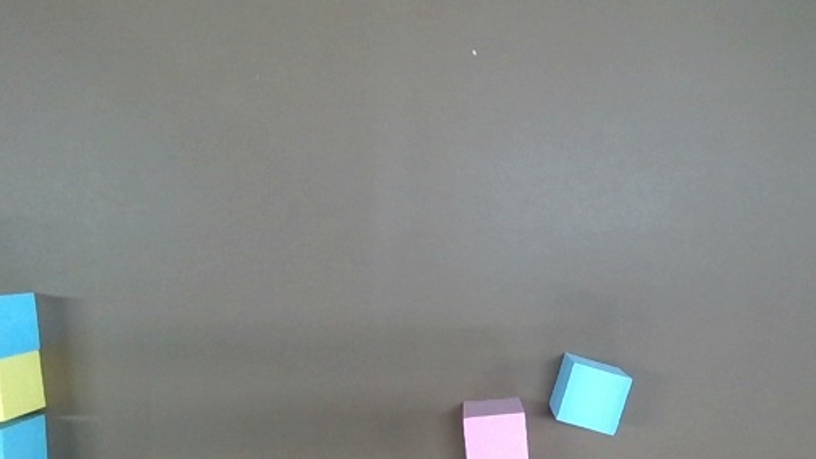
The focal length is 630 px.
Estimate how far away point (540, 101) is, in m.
0.638
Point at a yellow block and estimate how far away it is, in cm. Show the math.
Pixel: (13, 378)
Endpoints: (6, 357), (13, 417)
Span in pixels = √((13 − 6)² + (417 − 357)²) = 60 px
Physical span ≈ 5.8 cm
Depth = focal length × physical span ÷ span in pixels = 630 × 5.8 ÷ 60 = 60.9 cm
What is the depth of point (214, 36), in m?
0.622
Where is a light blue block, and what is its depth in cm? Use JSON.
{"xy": [13, 446], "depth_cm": 60.2}
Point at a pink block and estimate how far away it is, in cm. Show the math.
Pixel: (493, 422)
Endpoints: (466, 440), (526, 435)
Span in pixels = √((526 − 466)² + (440 − 435)²) = 60 px
Physical span ≈ 5.8 cm
Depth = focal length × physical span ÷ span in pixels = 630 × 5.8 ÷ 60 = 60.9 cm
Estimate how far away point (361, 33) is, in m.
0.626
